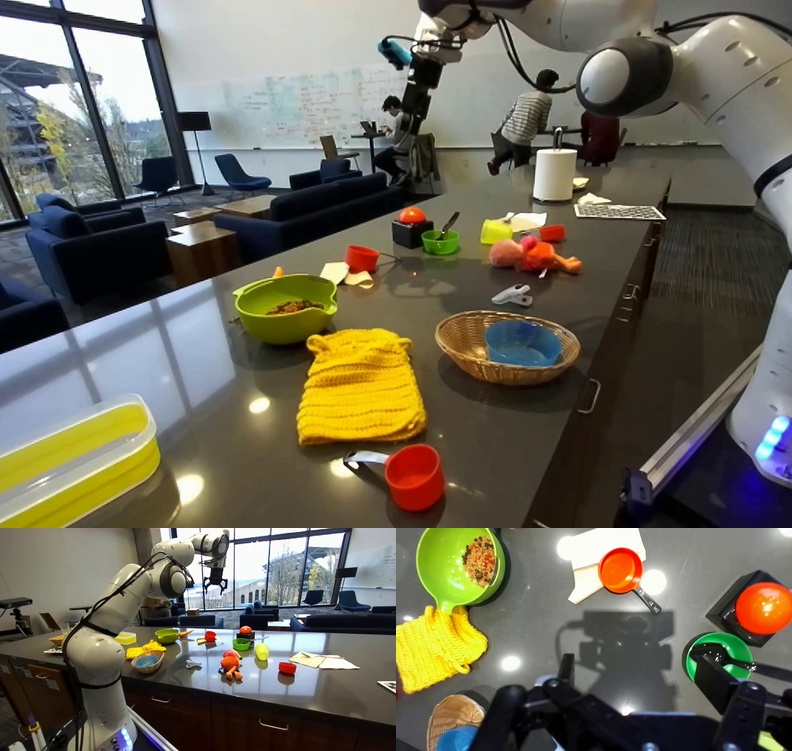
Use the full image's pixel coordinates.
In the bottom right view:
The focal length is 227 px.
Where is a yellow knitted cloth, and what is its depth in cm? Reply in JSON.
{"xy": [442, 645], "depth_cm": 54.4}
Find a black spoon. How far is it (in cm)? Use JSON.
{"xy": [714, 652], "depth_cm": 47.4}
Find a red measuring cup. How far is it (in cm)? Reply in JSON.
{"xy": [619, 571], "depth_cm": 49.7}
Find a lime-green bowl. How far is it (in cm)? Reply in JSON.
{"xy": [442, 568], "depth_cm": 53.7}
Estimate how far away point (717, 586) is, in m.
0.498
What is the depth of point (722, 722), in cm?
8.1
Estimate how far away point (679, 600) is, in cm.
50.8
